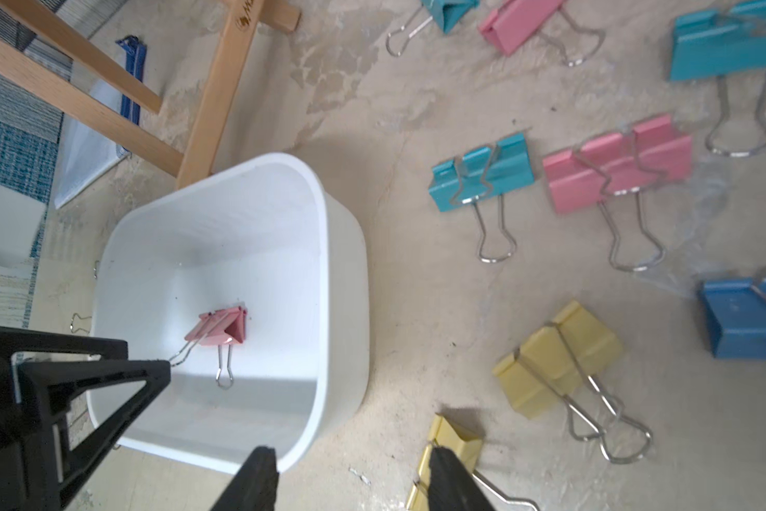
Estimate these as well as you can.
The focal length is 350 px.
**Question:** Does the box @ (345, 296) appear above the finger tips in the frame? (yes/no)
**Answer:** yes

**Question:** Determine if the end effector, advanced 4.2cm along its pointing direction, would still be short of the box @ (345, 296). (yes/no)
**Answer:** yes

